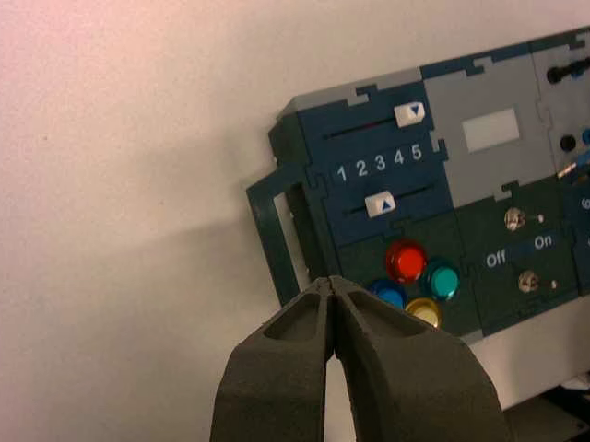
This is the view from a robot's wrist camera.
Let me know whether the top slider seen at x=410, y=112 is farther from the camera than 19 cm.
yes

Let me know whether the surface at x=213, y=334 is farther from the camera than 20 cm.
yes

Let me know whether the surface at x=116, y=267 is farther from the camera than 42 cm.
no

